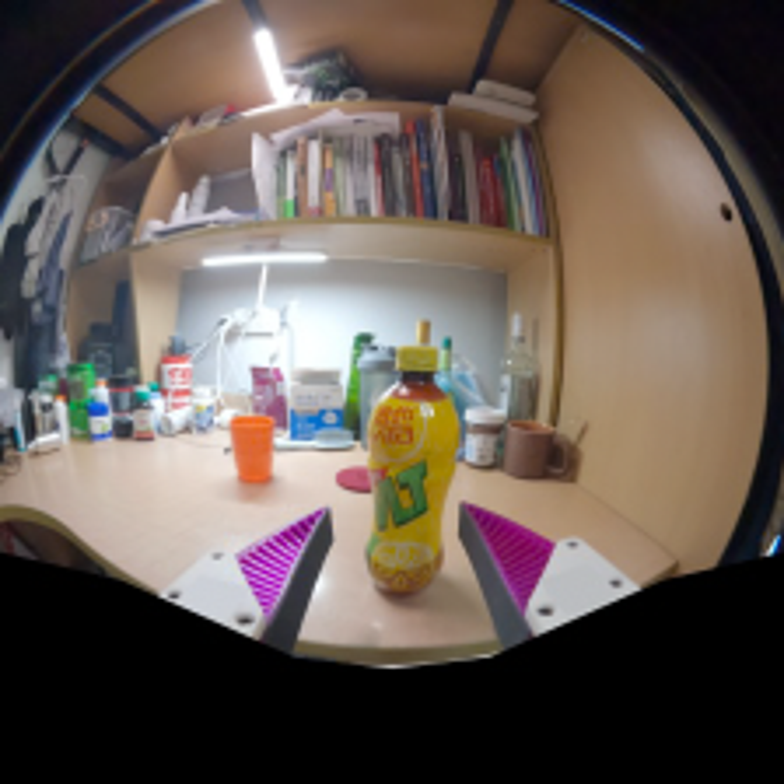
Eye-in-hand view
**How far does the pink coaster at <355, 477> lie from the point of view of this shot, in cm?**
47.8

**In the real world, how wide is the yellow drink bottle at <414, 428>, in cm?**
5.9

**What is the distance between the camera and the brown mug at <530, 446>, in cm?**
48.9

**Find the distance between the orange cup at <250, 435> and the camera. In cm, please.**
41.0

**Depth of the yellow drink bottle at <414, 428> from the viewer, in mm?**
196

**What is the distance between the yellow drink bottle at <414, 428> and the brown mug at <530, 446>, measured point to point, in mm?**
376

